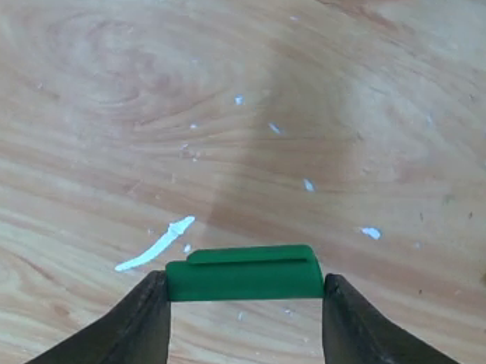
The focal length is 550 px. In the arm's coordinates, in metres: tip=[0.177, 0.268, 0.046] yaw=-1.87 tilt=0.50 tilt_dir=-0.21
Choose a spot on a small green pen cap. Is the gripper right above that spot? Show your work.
Small green pen cap: pixel (282, 272)
Going straight down, the gripper lands at: (228, 285)
Offset right in the image: about 0.014 m
Offset up in the image: about 0.009 m
Image right, in the arm's axes = (cos(yaw), sin(yaw)) = (cos(-1.87), sin(-1.87)) = (-0.295, -0.956)
Image up, in the arm's axes = (-sin(yaw), cos(yaw)) = (0.956, -0.295)
Move = offset right * image right + offset up * image up = 0.014 * (-0.295, -0.956) + 0.009 * (0.956, -0.295) = (0.004, -0.016) m
Target = tip + move = (0.177, 0.268) + (0.004, -0.016) = (0.181, 0.252) m
Distance to move = sqrt(0.004^2 + (-0.016)^2) = 0.016 m
Lined up (within 0.02 m)? 0.016 < 0.02, so yes
